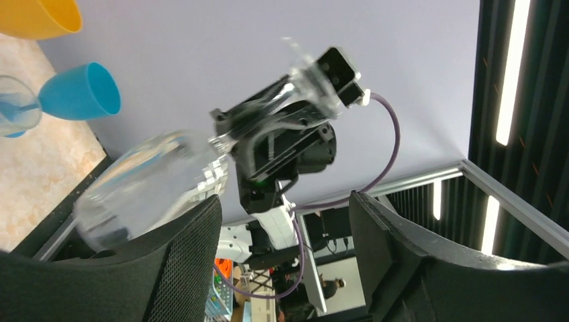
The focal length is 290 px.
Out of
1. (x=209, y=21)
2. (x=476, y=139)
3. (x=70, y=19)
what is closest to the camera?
(x=70, y=19)

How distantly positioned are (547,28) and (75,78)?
2256 millimetres

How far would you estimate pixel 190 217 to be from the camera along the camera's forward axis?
108mm

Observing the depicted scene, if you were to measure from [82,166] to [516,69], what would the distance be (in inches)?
93.12

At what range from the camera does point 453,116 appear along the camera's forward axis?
787mm

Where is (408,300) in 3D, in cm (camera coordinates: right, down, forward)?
(3.4, 4.0, 8.1)

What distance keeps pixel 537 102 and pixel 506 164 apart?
0.579 m

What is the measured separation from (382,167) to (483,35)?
6.387 ft

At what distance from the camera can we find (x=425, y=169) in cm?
86.6

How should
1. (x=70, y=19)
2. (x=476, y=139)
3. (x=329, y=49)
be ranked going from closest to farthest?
(x=329, y=49) < (x=70, y=19) < (x=476, y=139)

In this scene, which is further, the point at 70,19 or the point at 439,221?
the point at 439,221

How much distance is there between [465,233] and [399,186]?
2786 millimetres

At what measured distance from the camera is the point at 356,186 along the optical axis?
2.897 feet

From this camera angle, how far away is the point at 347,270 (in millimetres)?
4308

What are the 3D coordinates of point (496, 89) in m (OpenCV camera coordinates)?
(1.535, -0.529, 2.120)

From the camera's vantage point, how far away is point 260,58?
683 millimetres

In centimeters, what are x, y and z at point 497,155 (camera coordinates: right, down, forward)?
(167.1, -4.1, 230.1)

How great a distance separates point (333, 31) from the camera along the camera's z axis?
66.3 centimetres

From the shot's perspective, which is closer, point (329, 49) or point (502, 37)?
point (329, 49)

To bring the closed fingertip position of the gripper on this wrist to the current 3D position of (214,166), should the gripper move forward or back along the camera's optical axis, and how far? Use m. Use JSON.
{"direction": "forward", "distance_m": 0.049}

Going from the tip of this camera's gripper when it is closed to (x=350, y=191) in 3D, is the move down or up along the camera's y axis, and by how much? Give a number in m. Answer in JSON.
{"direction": "down", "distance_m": 0.074}

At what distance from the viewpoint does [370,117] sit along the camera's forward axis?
2.547 ft

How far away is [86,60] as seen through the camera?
654 mm

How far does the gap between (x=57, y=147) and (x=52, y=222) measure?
0.471 feet

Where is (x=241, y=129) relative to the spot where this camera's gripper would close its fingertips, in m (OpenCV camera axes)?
(-0.033, -0.041, 0.051)

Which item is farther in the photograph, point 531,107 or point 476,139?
point 476,139

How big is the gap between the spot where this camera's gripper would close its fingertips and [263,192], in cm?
24.3
